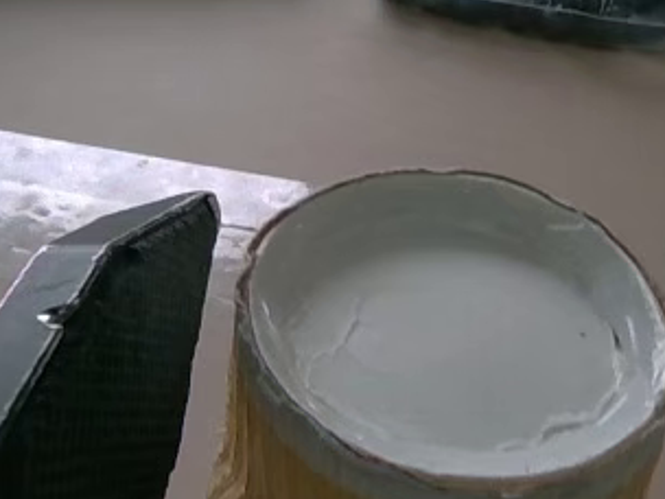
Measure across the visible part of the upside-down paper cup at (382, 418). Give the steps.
Real size ~ 4.1 cm
Opposite edges: (227, 392), (656, 466)
Size in the image = sqrt((656 - 227)**2 + (466 - 392)**2) = 435 px
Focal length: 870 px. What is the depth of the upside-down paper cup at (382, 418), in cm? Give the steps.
Depth = focal length * real size / size in the image = 870 * 4.1 / 435 = 8.2 cm
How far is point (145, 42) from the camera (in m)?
0.302
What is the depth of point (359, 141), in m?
0.260
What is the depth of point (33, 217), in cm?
21.5
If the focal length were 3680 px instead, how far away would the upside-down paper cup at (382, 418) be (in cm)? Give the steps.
Depth = focal length * real size / size in the image = 3680 * 4.1 / 435 = 34.7 cm
